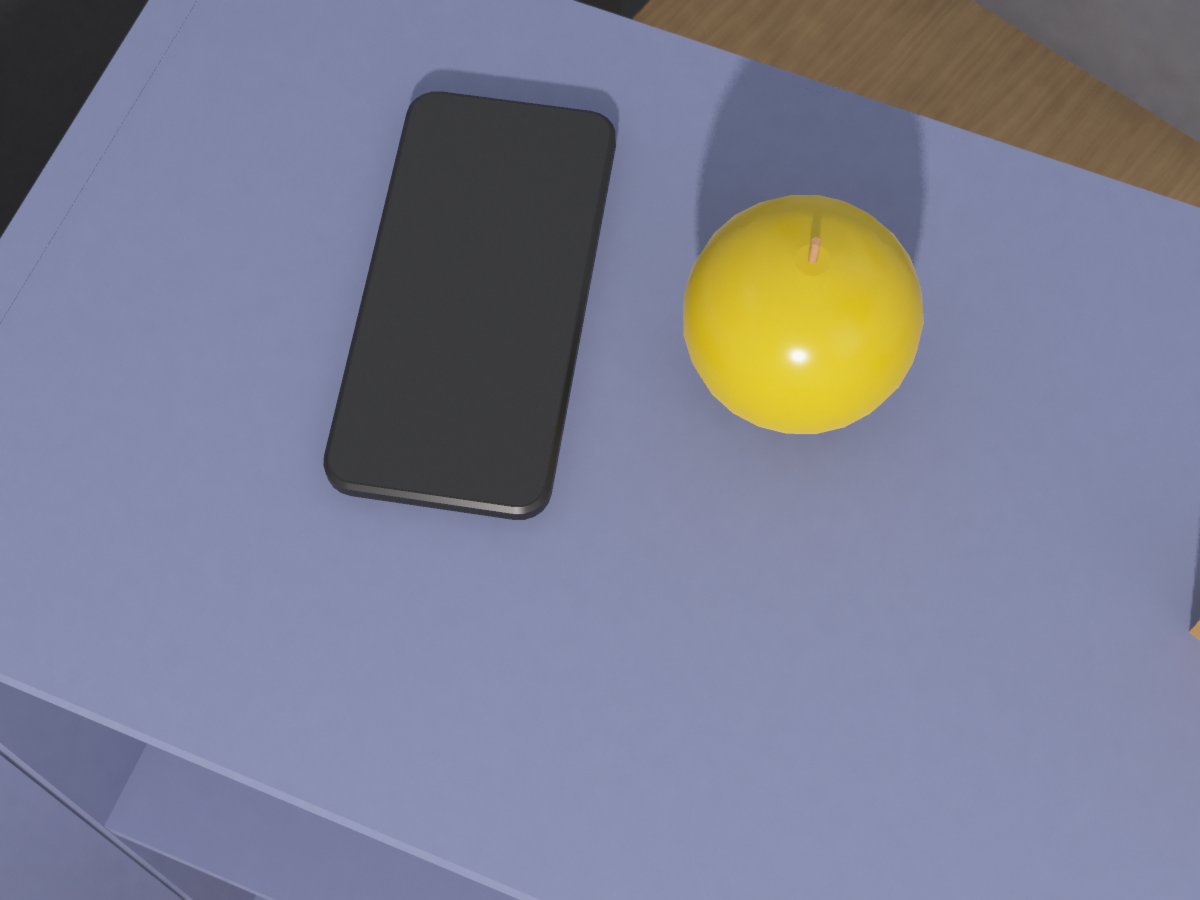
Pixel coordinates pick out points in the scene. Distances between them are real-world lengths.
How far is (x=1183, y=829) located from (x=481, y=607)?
0.205 metres

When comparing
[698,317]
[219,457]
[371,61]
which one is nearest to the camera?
[698,317]

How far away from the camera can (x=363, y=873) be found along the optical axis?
803mm

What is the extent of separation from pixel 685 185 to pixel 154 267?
6.71 inches

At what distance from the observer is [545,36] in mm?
609

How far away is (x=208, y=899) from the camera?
1.010 metres

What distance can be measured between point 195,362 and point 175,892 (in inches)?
20.11

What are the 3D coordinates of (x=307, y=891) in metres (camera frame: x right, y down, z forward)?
(-0.128, 0.194, 0.800)

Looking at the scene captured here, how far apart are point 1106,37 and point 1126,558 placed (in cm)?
87.3

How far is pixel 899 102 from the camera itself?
1.347m

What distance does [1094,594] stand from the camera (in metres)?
0.528

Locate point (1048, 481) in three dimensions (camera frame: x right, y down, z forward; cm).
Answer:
(13.3, 0.9, 54.3)

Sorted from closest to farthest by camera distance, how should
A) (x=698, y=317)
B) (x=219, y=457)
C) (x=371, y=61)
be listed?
(x=698, y=317) → (x=219, y=457) → (x=371, y=61)

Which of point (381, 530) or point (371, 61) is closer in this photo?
point (381, 530)

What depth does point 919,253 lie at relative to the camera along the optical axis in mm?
574

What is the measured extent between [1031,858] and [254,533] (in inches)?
9.44

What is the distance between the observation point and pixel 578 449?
21.59 inches

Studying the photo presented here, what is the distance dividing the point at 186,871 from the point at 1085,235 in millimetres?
601

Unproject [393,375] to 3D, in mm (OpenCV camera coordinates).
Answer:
(-62, -22, 550)

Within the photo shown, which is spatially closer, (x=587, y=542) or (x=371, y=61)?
(x=587, y=542)

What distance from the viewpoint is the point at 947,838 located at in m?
0.500

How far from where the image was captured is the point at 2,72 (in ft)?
3.641
